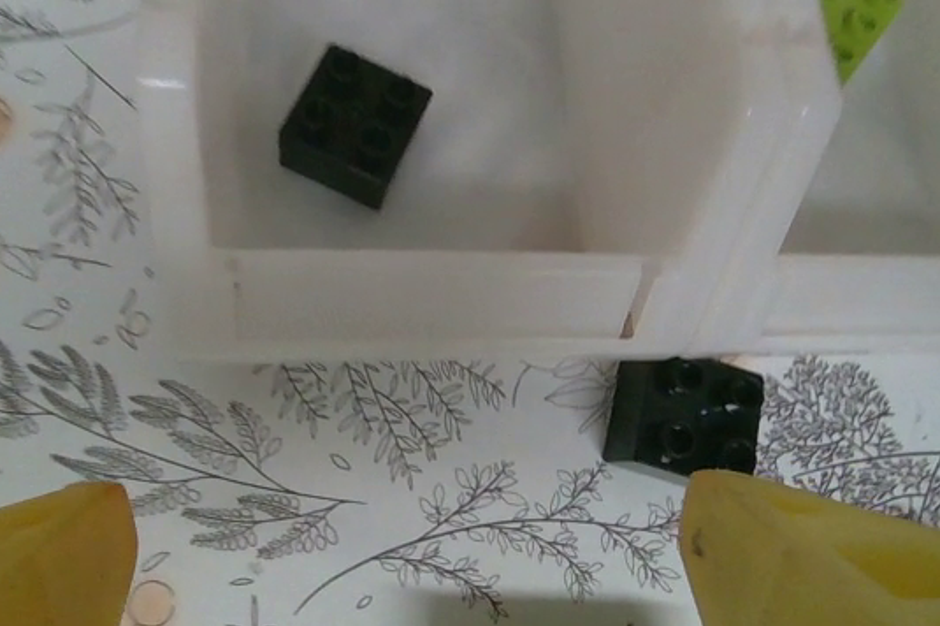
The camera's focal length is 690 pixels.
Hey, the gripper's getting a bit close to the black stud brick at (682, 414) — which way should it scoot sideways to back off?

left

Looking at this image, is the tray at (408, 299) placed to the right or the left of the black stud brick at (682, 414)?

left

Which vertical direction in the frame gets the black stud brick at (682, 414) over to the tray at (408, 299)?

up

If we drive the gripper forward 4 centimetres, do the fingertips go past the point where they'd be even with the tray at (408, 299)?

no

